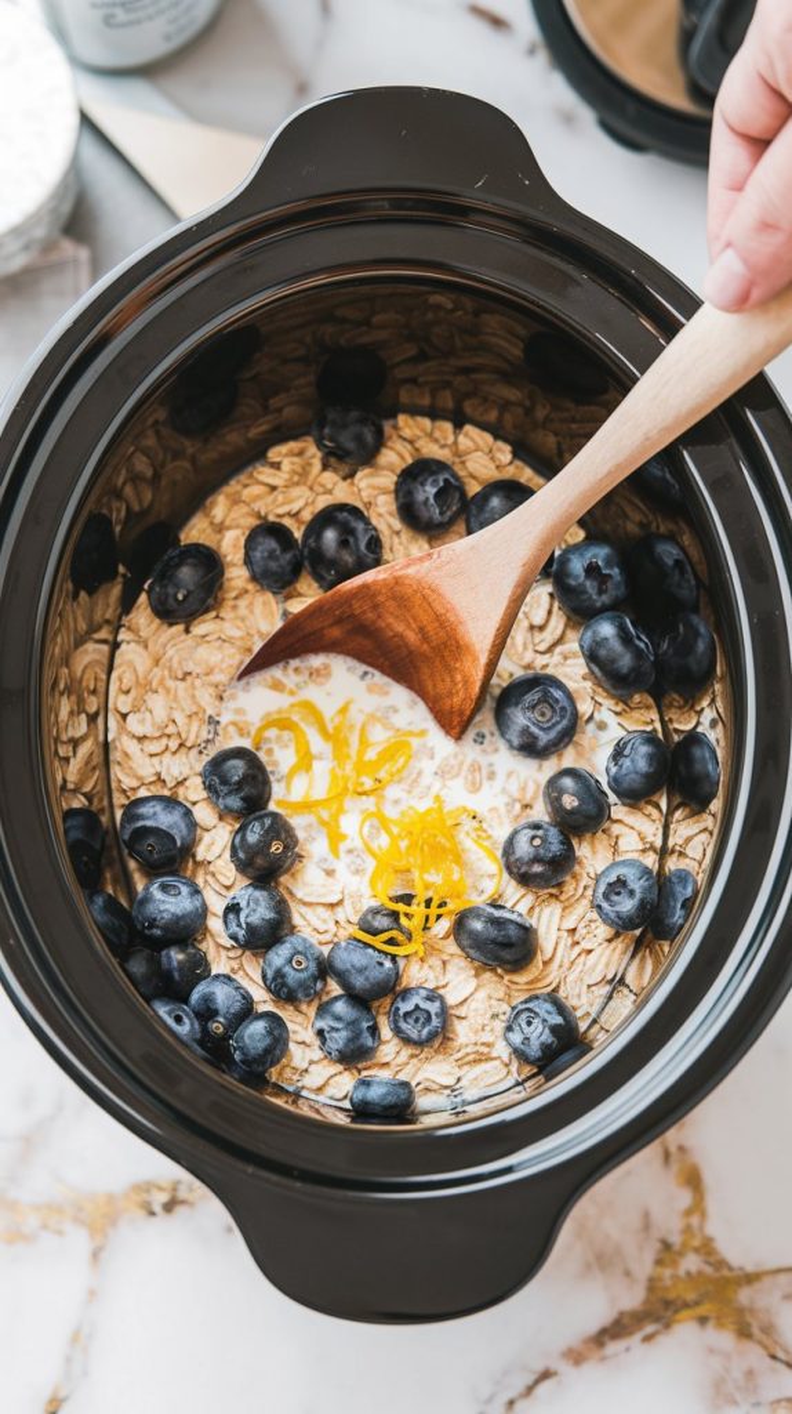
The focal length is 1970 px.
the blueberry seen at (661, 579) physical width (centimeters) ... 1.9
the ceramic insert est. width (centimeters) ... 15.8
